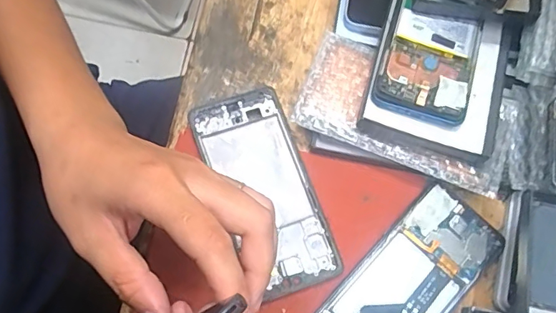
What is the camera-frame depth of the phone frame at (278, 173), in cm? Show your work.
Edges: (227, 97), (303, 288)
Physical size across the view ≈ 16.2 cm
Size in pixels = √((303 − 227)² + (288 − 97)²) = 206 px
Focal length ≈ 470 px
Depth = focal length × physical size ÷ size in pixels = 470 × 16.2 ÷ 206 = 37.0 cm
